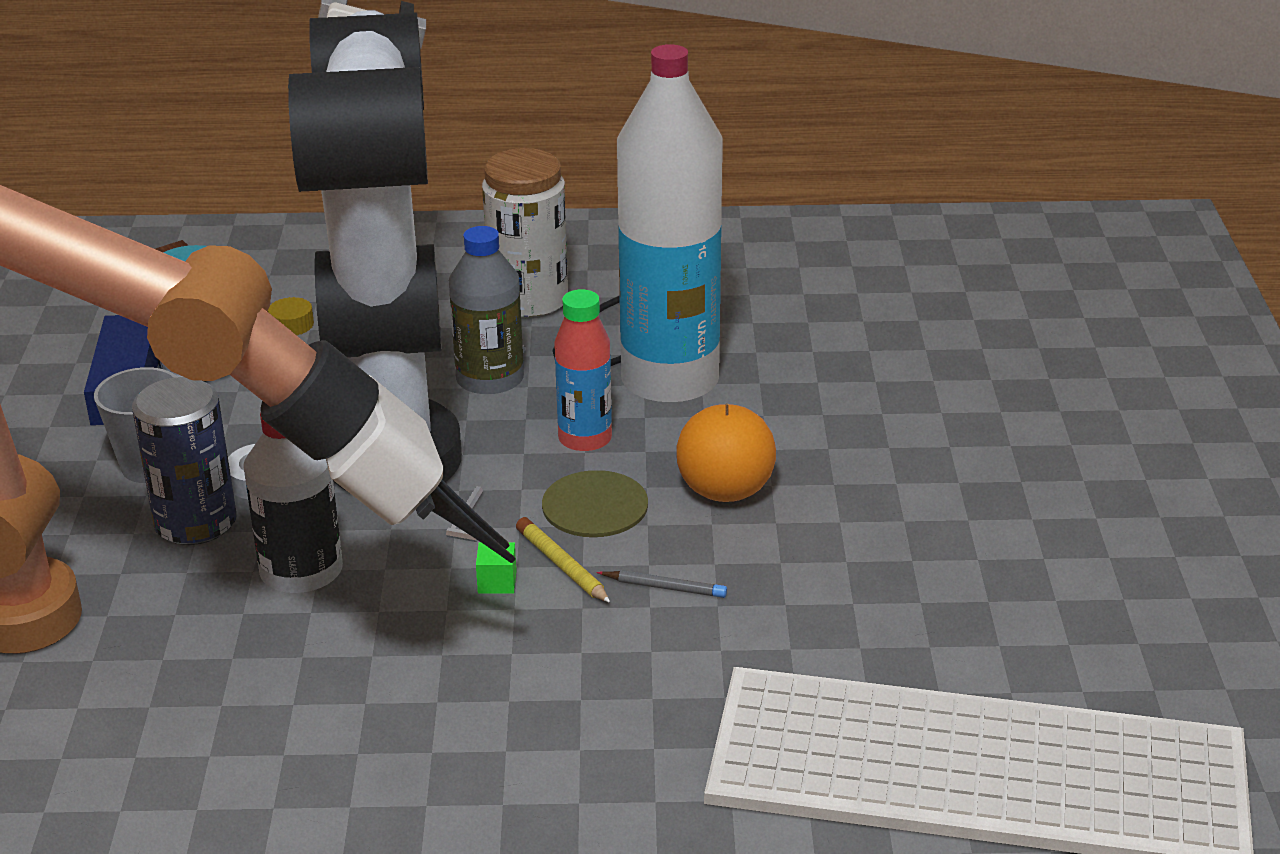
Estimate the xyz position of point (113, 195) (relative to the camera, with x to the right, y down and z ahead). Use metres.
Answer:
(-0.971, -0.427, 3.678)

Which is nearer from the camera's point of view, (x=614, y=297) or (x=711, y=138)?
(x=711, y=138)

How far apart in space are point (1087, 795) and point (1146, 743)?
0.070 m

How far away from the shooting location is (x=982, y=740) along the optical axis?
137.0 centimetres

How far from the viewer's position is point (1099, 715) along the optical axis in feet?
4.560

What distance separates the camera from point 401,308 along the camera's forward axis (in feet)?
5.086

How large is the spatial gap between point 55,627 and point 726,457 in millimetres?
528

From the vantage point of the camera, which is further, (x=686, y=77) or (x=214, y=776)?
(x=686, y=77)

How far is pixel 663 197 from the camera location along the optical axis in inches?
64.51

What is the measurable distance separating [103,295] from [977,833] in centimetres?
66.8

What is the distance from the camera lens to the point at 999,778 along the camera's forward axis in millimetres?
1344

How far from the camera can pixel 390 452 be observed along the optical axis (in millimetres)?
1309

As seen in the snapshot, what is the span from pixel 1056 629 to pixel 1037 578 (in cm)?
6.1

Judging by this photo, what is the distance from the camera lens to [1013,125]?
3883mm

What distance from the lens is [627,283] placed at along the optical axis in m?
1.707

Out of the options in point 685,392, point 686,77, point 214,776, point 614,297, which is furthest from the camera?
point 614,297

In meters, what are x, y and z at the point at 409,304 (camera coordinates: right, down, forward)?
(-0.179, -0.095, 1.550)
